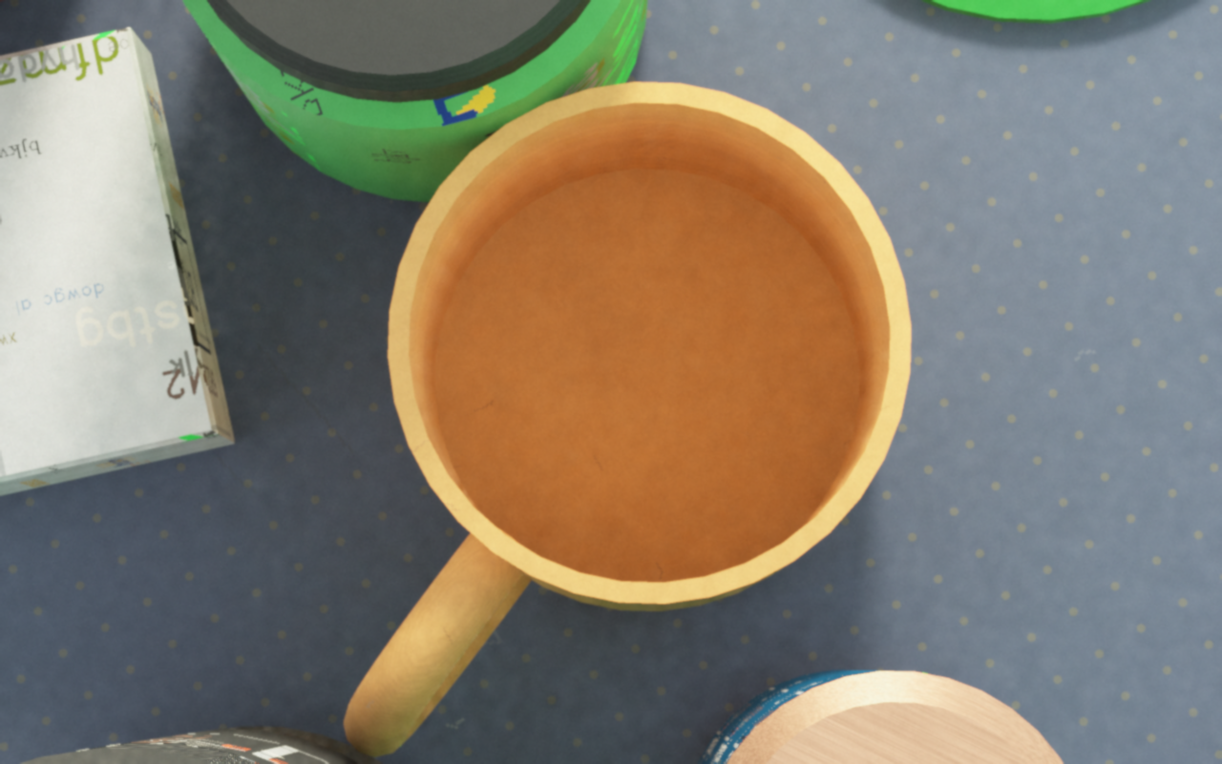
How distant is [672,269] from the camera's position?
26.22 inches

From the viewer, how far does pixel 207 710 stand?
2.183 ft

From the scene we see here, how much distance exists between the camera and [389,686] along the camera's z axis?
0.597 m

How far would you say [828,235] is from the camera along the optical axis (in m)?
0.634

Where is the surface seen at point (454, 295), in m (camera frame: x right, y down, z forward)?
(-0.026, -0.014, 0.666)

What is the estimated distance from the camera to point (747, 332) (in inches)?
26.19

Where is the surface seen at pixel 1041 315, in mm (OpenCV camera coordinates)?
(71, -11, 669)

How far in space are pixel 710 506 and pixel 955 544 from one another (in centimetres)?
4.1

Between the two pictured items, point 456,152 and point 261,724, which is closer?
point 456,152

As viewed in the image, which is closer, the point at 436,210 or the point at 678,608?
the point at 436,210

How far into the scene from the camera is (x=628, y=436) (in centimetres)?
66.4

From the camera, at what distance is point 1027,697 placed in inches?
26.17

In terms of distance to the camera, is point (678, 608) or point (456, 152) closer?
point (456, 152)

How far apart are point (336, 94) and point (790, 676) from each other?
0.480ft

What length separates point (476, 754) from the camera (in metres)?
0.665

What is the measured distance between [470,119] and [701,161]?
8.1 centimetres

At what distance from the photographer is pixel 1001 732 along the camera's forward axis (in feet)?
1.744

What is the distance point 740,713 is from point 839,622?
0.129ft

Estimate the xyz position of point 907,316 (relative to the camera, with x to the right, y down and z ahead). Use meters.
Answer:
(0.043, -0.009, 0.587)

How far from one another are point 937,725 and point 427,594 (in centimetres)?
9.7

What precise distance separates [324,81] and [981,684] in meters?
0.173
